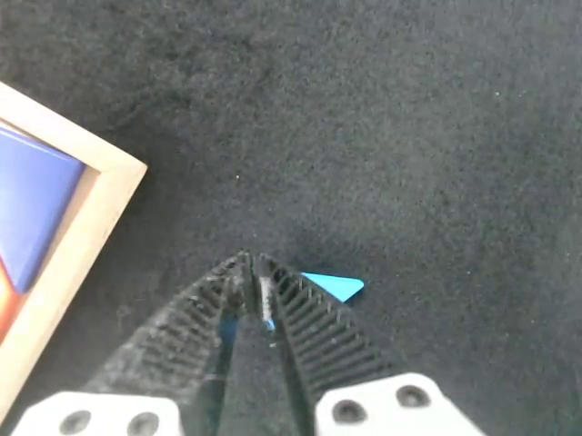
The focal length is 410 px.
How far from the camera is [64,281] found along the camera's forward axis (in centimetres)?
14.2

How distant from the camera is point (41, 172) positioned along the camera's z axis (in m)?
0.141

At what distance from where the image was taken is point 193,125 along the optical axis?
14.8 cm

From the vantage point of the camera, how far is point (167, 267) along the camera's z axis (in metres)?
0.148

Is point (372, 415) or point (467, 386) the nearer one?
point (372, 415)

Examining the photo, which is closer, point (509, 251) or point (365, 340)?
point (365, 340)

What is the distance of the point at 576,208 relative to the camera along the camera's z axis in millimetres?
159

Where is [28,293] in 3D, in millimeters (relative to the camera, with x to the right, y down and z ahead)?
(-87, 28, 140)

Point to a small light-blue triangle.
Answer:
(334, 287)

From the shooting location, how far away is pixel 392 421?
0.074 m

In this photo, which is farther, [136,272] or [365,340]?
[136,272]

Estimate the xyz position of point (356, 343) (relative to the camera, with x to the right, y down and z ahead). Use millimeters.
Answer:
(16, 30, 94)

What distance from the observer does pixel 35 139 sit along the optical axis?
0.141 metres

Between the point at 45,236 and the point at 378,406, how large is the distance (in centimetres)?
12.1

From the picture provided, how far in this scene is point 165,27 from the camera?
0.146m

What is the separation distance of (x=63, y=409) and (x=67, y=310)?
79mm

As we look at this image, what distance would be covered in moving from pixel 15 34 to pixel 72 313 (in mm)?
99
